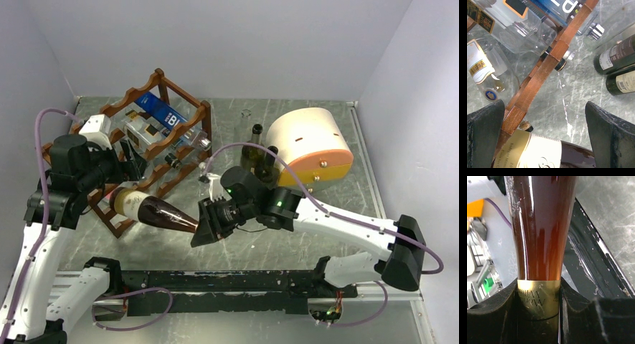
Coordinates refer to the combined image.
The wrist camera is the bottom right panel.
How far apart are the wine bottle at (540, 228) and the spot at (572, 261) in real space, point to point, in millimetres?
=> About 271 millimetres.
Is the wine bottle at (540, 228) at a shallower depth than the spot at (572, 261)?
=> yes
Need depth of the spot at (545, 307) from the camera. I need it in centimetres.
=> Roughly 10.6 centimetres from the viewpoint.
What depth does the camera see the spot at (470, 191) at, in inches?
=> It's roughly 11.4 inches from the lens.
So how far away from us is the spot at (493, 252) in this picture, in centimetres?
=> The depth is 69.4 centimetres.
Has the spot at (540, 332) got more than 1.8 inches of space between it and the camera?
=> yes
